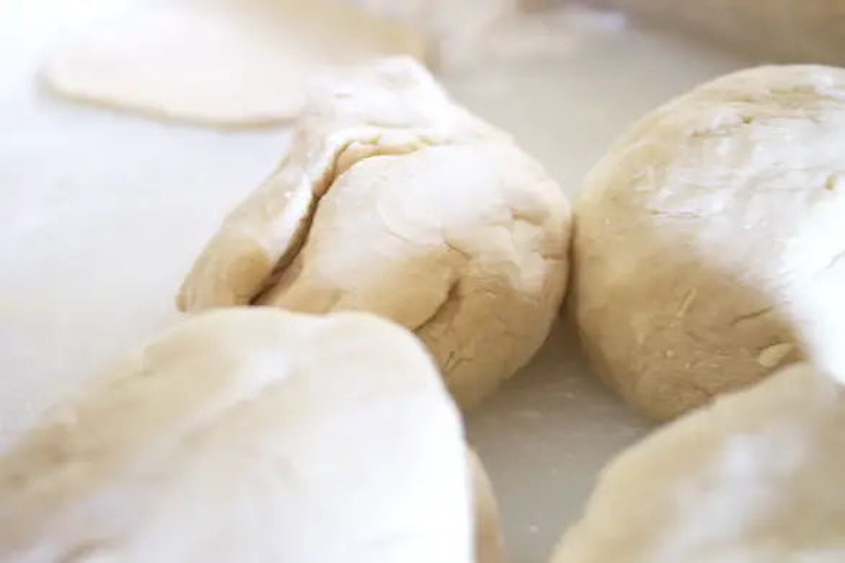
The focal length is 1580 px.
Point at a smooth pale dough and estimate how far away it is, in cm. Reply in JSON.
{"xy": [402, 228], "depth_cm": 33.5}
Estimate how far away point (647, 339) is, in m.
0.332
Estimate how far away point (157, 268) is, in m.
0.406
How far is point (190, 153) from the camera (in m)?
0.445
